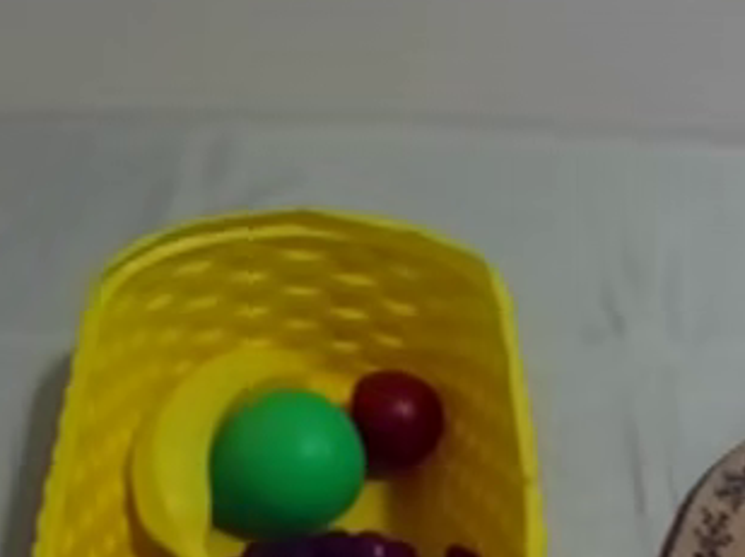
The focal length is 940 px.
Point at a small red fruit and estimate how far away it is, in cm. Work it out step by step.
Position in the image: (396, 411)
Edges: (382, 372), (416, 464)
Size in pixels = √((416 - 382)² + (464 - 372)²) = 98 px
True size ≈ 4.8 cm
Distance = focal length · true size / size in pixels = 940 · 4.8 / 98 = 46.0 cm
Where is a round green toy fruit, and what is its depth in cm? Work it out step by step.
Position in the image: (290, 456)
Edges: (210, 465), (362, 465)
Size in pixels = 362 - 210 = 152 px
True size ≈ 6.8 cm
Distance = focal length · true size / size in pixels = 940 · 6.8 / 152 = 42.1 cm
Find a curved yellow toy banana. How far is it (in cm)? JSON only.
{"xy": [239, 372], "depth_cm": 46.3}
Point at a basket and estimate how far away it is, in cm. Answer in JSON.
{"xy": [341, 288], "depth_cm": 46.2}
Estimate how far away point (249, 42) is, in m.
0.632
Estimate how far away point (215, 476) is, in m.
0.418
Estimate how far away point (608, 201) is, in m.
0.597
